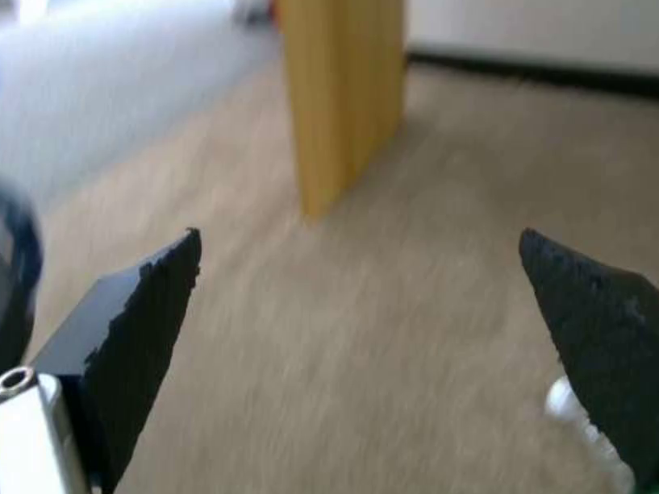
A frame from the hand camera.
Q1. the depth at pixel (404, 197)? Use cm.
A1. 69.8 centimeters

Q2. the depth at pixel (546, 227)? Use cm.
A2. 61.1 centimeters

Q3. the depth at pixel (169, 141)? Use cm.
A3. 96.1 centimeters

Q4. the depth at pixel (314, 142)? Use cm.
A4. 62.5 centimeters

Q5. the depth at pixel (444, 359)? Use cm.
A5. 47.0 centimeters

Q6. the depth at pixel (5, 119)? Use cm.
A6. 120.7 centimeters

